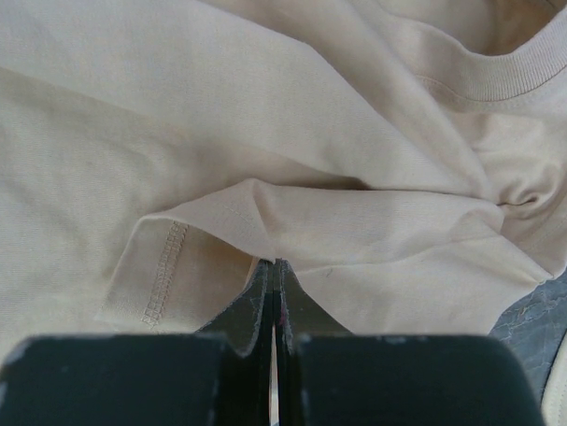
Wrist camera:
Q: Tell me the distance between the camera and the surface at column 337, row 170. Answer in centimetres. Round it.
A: 16
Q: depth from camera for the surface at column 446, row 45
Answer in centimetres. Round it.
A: 16
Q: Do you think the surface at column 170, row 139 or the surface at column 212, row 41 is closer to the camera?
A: surface at column 212, row 41
